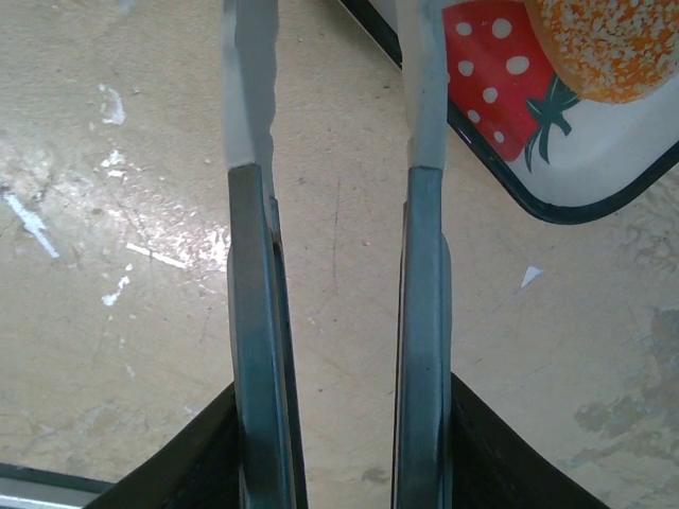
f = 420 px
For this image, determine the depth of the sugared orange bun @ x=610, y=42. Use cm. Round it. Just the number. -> 13
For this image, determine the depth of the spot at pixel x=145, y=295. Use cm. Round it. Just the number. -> 20
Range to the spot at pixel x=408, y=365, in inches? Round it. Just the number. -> 3
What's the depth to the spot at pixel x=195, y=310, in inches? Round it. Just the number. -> 8
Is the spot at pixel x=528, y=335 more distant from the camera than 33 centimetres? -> no
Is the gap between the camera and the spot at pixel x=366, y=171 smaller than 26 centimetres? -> yes
